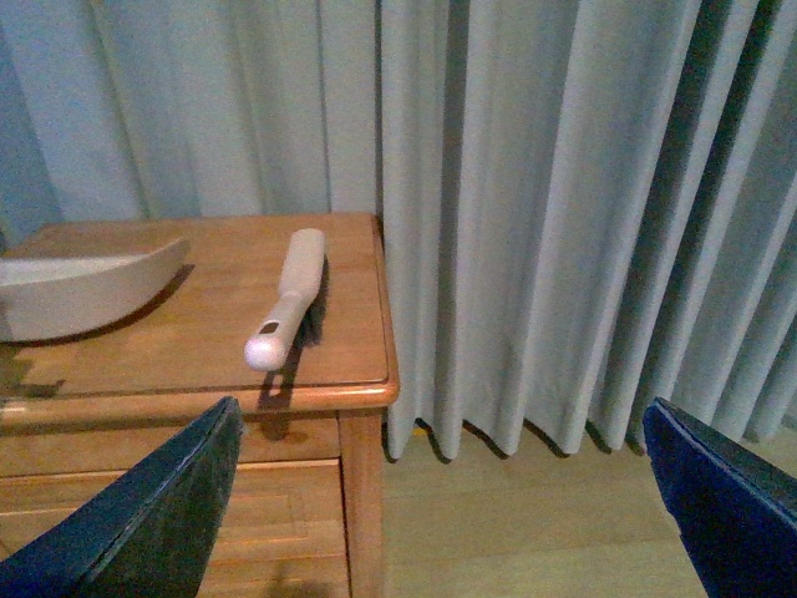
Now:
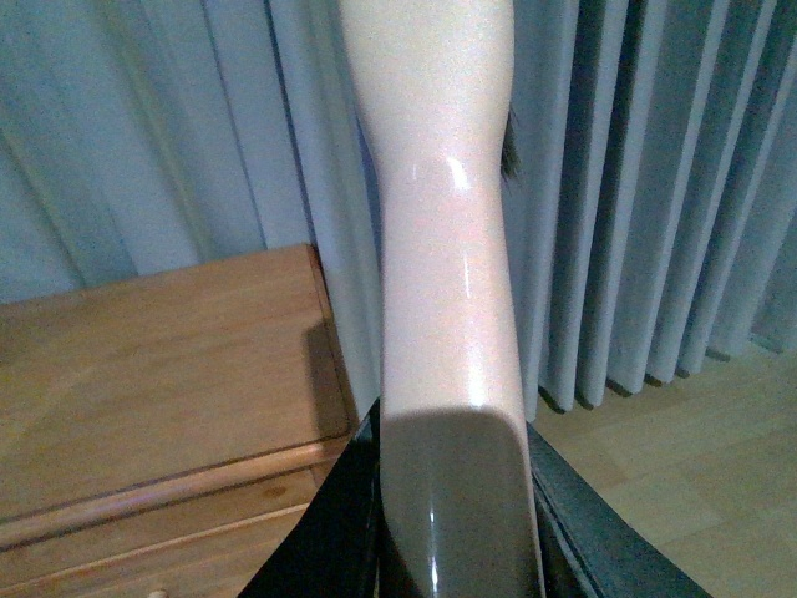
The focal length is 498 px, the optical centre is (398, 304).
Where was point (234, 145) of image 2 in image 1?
[319, 98]
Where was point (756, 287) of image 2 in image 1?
out of view
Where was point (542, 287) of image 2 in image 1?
[610, 306]
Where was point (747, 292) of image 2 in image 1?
out of view
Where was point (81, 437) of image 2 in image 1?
[109, 342]
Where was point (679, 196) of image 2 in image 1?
[782, 231]
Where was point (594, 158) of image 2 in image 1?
[692, 171]
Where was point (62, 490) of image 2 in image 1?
[79, 383]
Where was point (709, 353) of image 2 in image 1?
[785, 422]
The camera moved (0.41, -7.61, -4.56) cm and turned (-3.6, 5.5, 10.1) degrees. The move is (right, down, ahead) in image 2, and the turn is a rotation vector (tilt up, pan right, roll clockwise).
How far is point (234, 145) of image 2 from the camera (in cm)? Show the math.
In image 1: (319, 98)
Lens distortion: small
Corrected for the turn = (319, 98) rotated by (3.6, -5.5, -10.1) degrees = (226, 77)
Disparity in y = 77 − 145 = -68 px
Pixels from centre = 77 − 304 = -227 px
Depth = (focal length × move down − pixels from centre × move ahead) / disparity = (498 × (-7.61) − (-227) × (-4.56)) / (-68) = (-3789.78 − 1035.12) / (-68) = -4824.9 / (-68) = 71.0 cm
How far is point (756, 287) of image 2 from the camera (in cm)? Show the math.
In image 1: out of view, so can't triangulate
Estimated depth ≈ 113.4 cm
